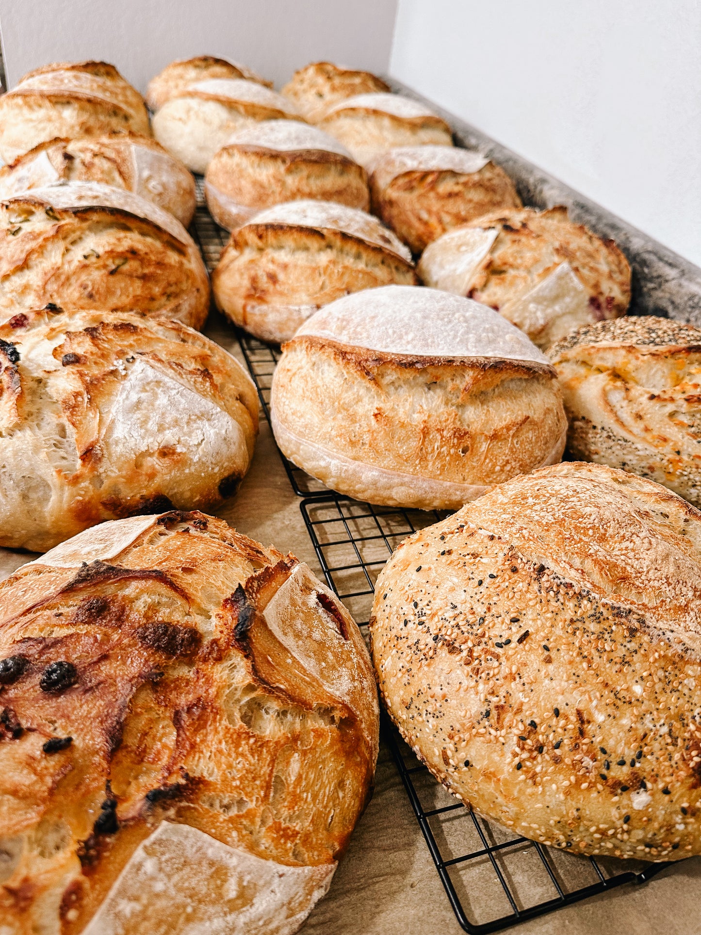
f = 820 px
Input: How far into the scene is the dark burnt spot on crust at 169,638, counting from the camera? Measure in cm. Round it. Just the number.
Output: 43
